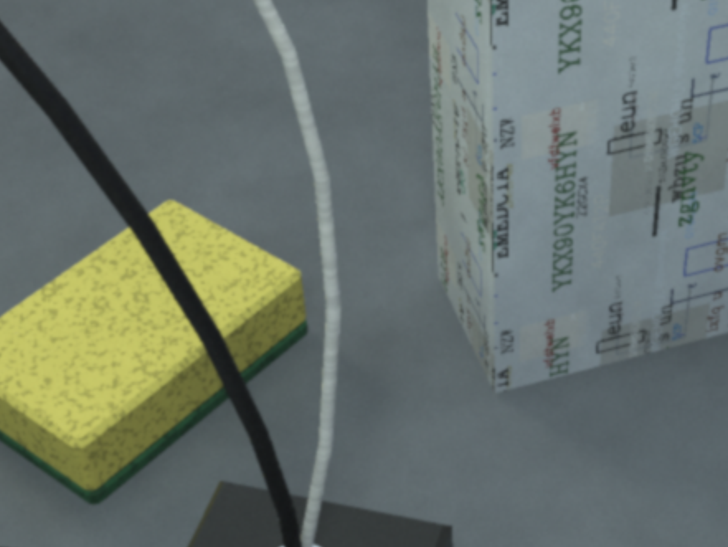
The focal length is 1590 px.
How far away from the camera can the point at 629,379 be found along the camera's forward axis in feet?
1.727

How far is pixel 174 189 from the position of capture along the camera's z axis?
615 millimetres

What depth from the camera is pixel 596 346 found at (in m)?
0.524

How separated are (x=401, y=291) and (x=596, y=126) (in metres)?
0.127

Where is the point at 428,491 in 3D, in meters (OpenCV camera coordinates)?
(0.020, 0.068, 0.496)

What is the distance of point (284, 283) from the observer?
0.530 m

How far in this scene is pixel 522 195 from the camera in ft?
1.545

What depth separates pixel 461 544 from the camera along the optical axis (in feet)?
1.576

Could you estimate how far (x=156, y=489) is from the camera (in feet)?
1.655

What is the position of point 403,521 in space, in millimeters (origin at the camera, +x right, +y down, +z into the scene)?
(11, 67, 429)

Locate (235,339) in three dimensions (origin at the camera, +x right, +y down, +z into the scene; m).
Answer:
(-0.042, 0.021, 0.519)

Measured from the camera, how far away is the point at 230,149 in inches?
24.87

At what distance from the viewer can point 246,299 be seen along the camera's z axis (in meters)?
0.524
